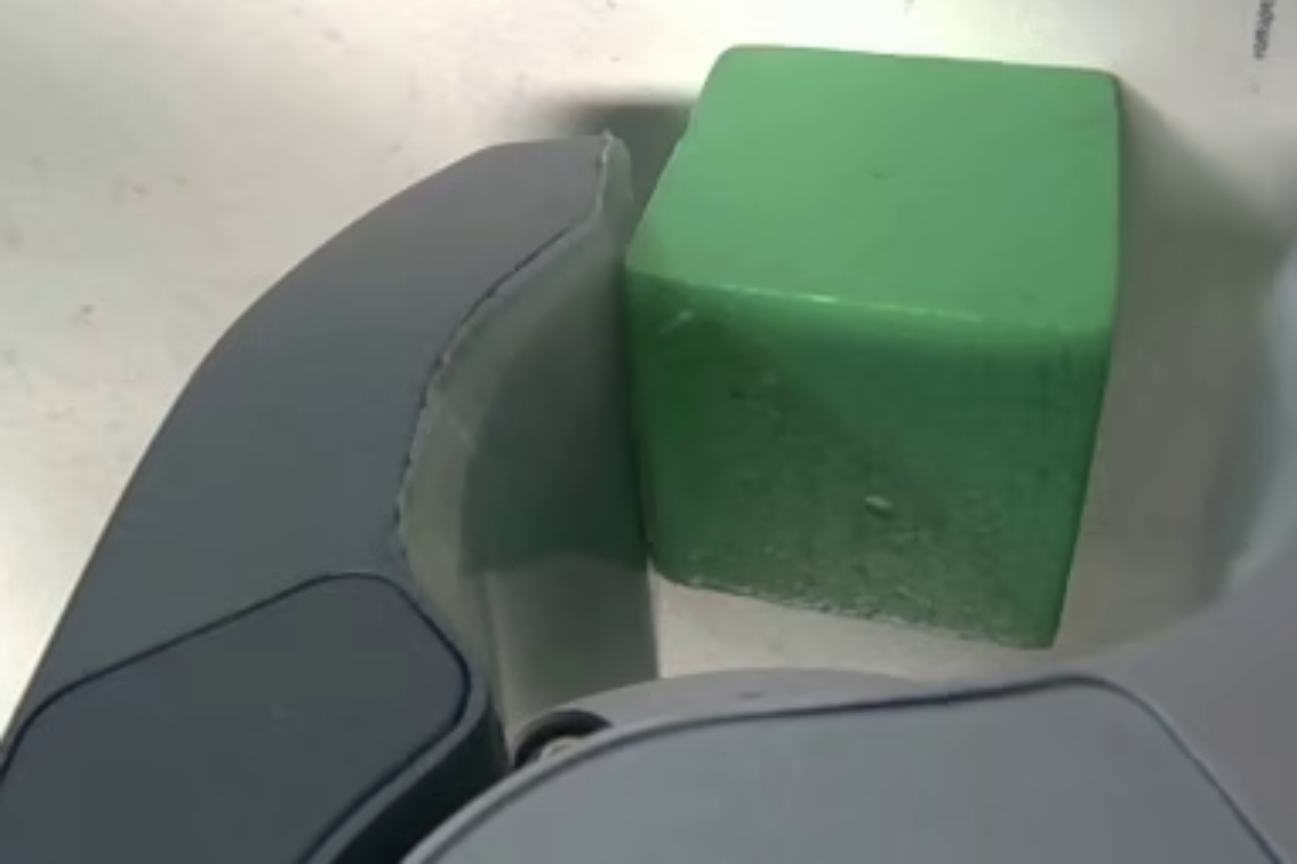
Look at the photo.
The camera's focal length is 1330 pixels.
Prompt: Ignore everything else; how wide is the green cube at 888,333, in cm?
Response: 3.8 cm

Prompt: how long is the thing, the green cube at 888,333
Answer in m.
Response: 0.054 m

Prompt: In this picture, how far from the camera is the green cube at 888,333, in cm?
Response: 10.4 cm

